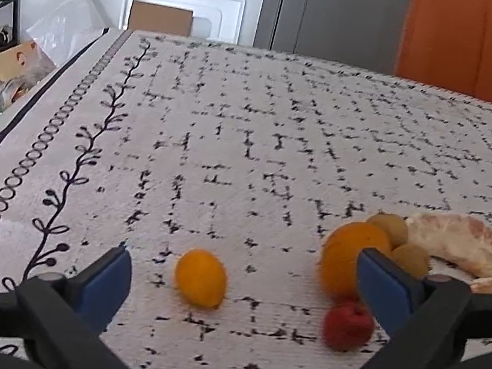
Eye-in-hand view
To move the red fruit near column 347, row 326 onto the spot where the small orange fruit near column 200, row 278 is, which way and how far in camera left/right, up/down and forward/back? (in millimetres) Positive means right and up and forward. (-63, +21, +7)
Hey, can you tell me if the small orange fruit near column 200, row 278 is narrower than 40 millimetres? Yes.
